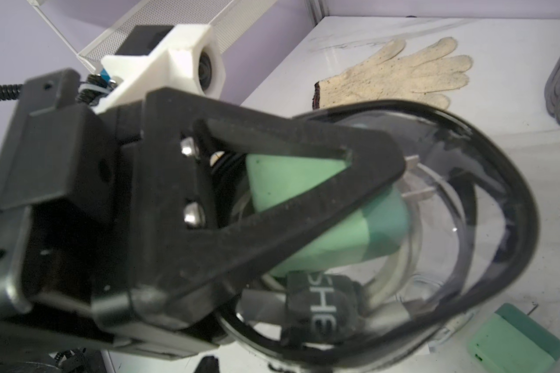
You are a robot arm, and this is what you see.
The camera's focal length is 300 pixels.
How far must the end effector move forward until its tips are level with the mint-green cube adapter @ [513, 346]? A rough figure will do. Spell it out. three inches
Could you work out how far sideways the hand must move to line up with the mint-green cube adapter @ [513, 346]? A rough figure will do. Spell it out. right by seven inches
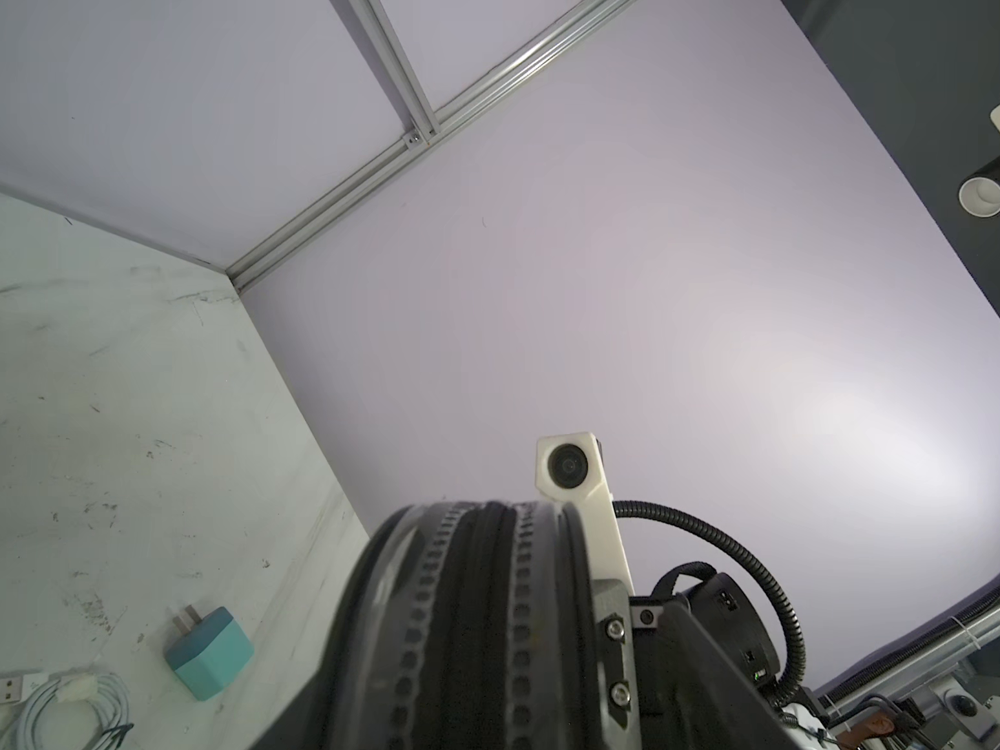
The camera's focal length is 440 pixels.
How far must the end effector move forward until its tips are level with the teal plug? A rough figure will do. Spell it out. six inches
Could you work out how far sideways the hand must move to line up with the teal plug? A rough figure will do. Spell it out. left by ten inches
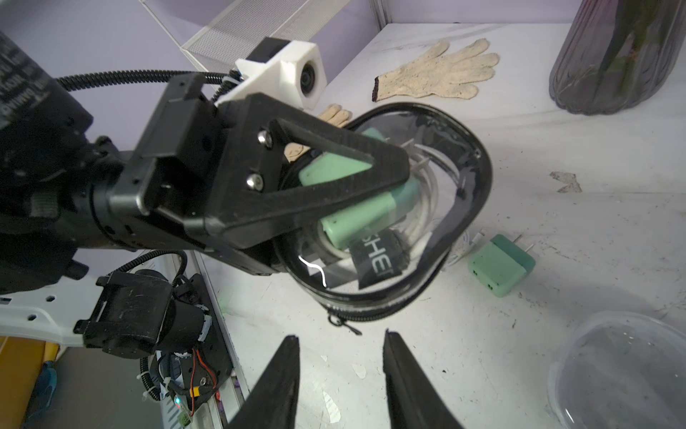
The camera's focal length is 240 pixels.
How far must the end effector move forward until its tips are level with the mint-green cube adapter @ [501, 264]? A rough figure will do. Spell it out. five inches
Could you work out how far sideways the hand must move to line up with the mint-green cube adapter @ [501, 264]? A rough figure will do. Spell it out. right by six inches
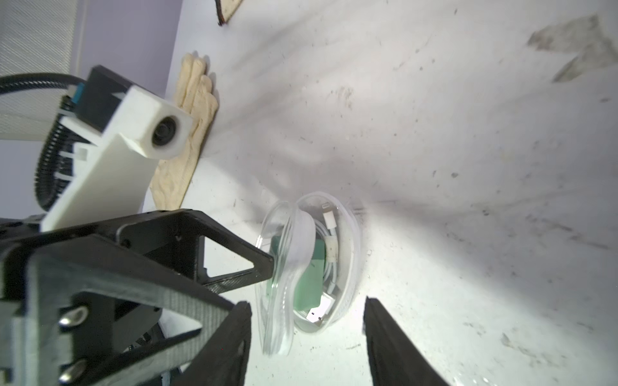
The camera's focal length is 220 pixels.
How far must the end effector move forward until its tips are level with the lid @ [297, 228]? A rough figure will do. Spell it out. two inches
